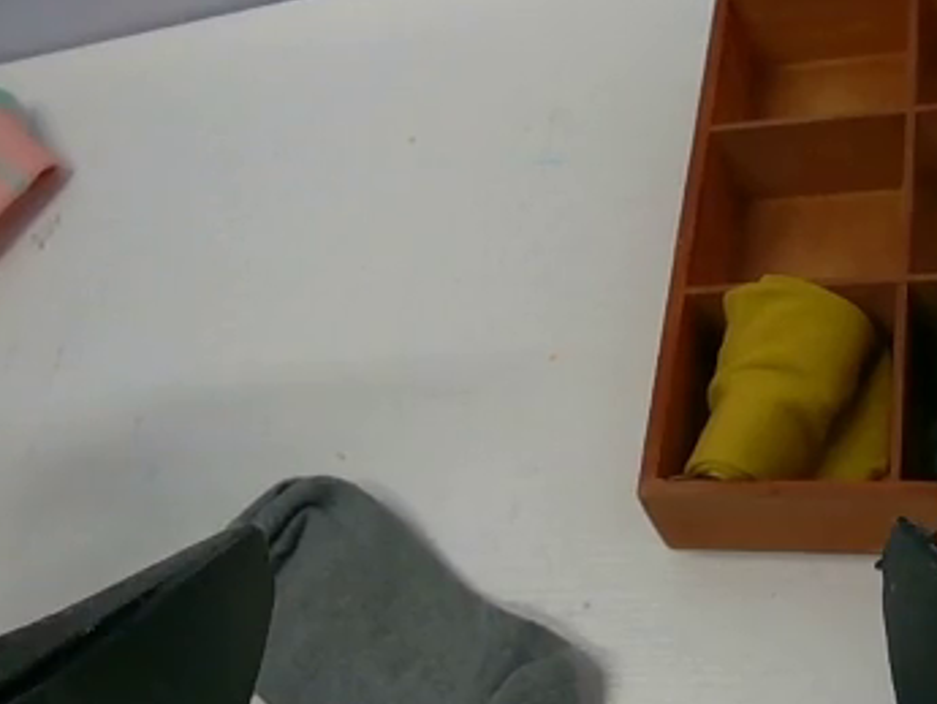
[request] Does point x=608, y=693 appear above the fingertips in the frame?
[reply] no
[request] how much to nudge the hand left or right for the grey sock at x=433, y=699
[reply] 6.2 cm left
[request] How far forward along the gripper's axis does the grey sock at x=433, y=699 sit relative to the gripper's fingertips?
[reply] roughly 9.6 cm
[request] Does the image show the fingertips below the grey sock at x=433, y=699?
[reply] no
